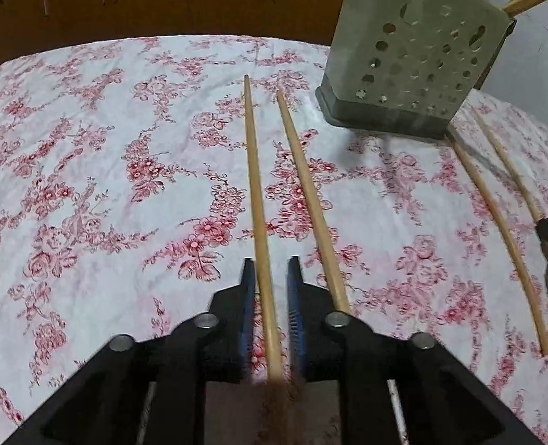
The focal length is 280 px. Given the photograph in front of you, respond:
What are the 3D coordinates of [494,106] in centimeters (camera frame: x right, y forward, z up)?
(39.3, 34.9, 19.3)

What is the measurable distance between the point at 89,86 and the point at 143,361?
0.253 m

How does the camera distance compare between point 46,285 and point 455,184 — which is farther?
point 455,184

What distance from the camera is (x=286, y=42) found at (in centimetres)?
29.5

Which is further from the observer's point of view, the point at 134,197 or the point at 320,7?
the point at 320,7

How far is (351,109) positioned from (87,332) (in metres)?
0.228

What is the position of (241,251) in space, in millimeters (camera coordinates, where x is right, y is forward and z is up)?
(-16, 141, -15)

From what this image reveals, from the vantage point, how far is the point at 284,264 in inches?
5.55

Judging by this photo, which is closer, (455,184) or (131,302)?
(131,302)

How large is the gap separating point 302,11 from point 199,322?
4.676 feet

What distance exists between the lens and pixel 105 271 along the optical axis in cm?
12.1

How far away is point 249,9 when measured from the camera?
1030 millimetres

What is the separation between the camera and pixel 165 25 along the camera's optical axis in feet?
3.406

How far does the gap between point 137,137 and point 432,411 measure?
8.26 inches

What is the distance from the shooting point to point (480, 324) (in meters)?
0.133

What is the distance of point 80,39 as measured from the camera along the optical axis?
3.195ft

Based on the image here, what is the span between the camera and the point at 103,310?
0.111m
